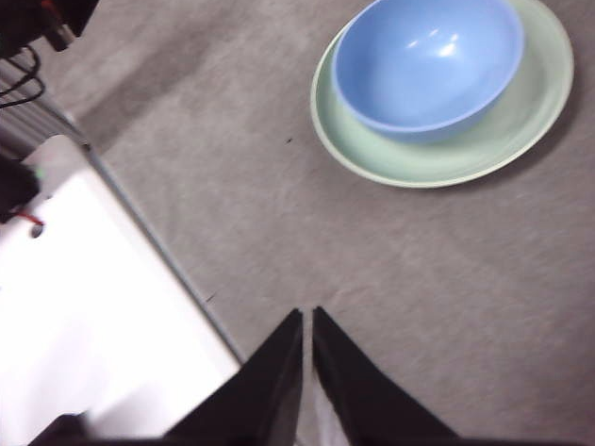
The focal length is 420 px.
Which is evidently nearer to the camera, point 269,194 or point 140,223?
point 269,194

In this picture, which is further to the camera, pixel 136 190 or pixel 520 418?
pixel 136 190

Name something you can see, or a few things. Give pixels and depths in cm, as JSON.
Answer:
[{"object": "bowl", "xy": [429, 61], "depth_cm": 36.3}, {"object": "plate", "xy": [439, 160], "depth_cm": 33.3}]

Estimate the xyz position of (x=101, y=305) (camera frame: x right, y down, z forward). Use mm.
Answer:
(-177, 75, 390)

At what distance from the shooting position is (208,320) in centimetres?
35.5

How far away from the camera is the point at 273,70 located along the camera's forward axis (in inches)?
17.04

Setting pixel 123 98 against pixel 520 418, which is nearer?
pixel 520 418

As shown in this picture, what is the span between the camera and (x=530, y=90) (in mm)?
328

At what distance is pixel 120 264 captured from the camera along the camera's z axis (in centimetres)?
40.1

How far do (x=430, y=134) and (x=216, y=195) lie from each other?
0.658 ft

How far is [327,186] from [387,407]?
29.9 centimetres

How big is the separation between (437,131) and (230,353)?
0.227 meters

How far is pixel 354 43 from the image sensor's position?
1.139 ft

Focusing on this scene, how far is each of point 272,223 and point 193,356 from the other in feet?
0.411

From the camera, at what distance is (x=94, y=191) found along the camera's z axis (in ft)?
1.466

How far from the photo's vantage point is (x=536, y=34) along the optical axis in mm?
338

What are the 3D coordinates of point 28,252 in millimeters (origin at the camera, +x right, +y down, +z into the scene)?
(-276, 30, 445)

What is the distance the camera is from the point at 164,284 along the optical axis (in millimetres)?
378
